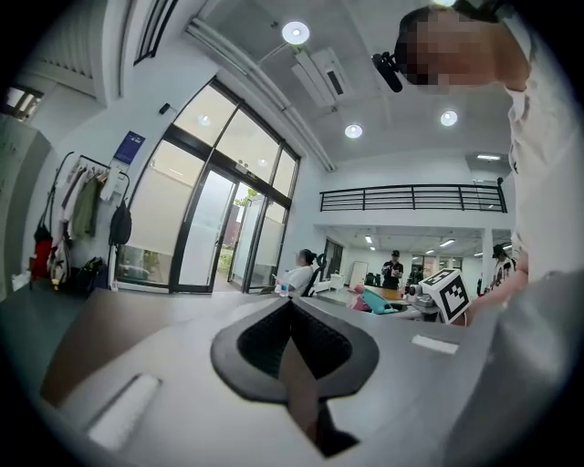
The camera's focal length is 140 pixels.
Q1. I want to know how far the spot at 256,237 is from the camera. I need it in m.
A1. approx. 3.2 metres

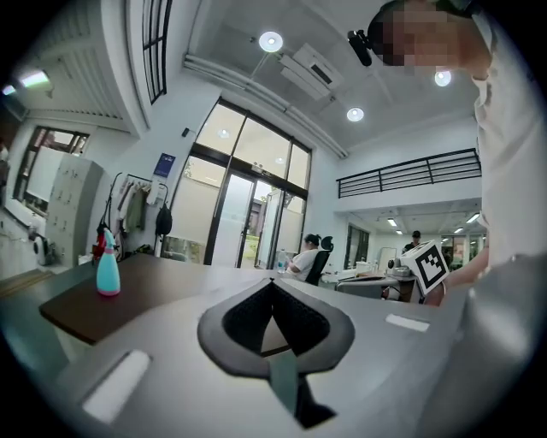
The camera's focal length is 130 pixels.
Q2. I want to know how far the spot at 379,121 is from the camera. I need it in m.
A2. approx. 3.0 metres

